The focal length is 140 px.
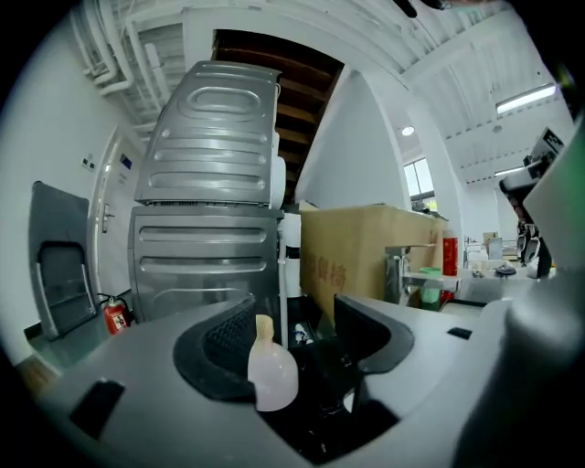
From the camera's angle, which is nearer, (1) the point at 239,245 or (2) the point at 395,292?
(2) the point at 395,292

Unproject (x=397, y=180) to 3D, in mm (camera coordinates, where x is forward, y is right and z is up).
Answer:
(754, 679, 342)

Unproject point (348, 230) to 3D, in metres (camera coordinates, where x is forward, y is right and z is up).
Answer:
(0.411, 0.170, 0.005)

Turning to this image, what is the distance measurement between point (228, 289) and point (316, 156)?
1.853 m

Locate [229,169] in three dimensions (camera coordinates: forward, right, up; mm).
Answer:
(414, -215, 210)

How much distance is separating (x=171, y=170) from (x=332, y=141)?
1573 mm

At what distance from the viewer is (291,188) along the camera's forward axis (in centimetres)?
211.3

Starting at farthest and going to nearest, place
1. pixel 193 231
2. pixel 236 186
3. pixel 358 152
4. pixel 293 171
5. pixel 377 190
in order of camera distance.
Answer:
pixel 293 171
pixel 358 152
pixel 377 190
pixel 236 186
pixel 193 231

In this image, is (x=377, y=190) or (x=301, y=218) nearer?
(x=301, y=218)

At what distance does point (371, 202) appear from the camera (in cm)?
96.3

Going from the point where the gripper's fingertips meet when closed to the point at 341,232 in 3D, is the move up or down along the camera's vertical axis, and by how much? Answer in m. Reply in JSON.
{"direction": "up", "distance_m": 0.052}

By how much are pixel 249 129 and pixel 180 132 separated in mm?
258

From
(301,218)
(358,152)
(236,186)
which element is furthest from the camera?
(358,152)

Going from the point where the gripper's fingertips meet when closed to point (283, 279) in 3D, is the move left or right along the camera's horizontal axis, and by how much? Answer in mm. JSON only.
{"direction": "left", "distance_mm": 44}

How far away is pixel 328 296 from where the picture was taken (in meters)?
0.482

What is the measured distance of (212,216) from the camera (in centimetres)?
38.8

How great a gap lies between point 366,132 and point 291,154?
3.278 ft

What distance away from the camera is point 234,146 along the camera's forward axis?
0.420 m

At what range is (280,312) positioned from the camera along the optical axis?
0.440 m

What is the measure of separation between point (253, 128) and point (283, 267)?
0.539 metres

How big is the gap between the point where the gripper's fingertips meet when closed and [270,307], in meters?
0.388

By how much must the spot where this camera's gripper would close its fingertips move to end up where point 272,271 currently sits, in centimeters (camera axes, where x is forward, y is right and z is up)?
(33.5, -7.9, -7.6)

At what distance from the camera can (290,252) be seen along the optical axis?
3.641ft

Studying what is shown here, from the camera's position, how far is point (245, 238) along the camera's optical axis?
0.422 m

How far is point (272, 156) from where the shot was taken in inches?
19.02

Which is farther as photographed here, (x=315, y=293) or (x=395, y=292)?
(x=315, y=293)

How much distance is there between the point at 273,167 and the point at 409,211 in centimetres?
47.8
